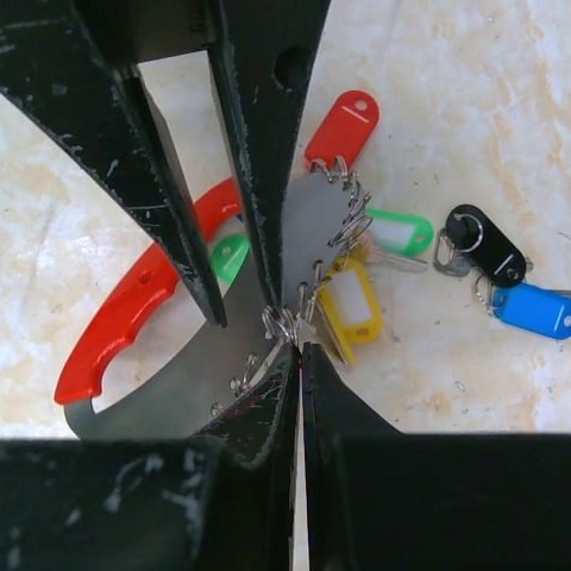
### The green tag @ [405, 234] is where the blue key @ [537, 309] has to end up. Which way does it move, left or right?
left

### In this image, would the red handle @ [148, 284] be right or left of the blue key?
left

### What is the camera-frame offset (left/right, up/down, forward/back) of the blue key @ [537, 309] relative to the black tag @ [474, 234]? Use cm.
right by 3.4 centimeters, down by 3.7 centimeters and forward by 0.8 centimeters

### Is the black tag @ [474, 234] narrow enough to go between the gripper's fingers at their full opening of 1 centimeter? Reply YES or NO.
NO

